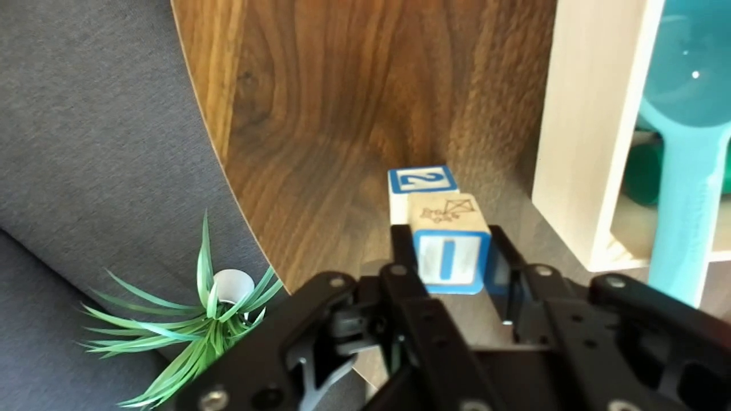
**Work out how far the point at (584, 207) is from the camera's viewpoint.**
0.17 metres

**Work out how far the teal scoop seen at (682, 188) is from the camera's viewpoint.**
0.15 metres

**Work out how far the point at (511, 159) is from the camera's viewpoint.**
0.21 metres

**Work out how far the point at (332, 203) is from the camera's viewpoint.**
0.22 metres

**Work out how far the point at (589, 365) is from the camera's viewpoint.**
0.08 metres

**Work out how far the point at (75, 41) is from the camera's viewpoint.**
0.76 metres

